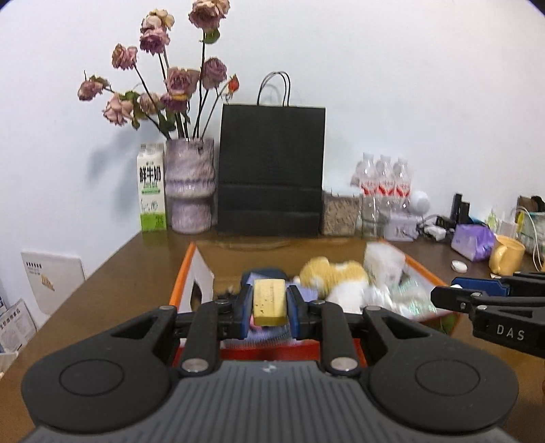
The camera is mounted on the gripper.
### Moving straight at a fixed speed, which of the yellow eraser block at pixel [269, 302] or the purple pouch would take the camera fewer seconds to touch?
the yellow eraser block

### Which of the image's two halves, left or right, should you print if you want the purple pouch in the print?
right

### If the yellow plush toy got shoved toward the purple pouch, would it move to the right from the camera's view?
yes

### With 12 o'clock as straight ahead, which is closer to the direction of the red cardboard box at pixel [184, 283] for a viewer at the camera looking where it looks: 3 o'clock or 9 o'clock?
9 o'clock

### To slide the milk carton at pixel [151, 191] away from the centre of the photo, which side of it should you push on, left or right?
right

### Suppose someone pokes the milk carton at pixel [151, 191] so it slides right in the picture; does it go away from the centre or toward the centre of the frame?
toward the centre

